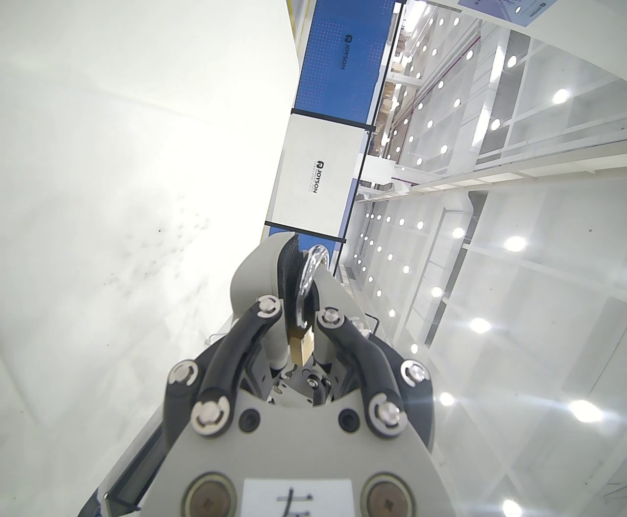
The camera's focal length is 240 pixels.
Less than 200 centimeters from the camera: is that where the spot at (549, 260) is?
no
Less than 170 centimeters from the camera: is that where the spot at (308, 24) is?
no
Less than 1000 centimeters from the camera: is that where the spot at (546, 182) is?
yes
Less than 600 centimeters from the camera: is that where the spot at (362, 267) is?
no
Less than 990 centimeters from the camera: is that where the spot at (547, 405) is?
yes
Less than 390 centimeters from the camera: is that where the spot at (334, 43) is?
yes
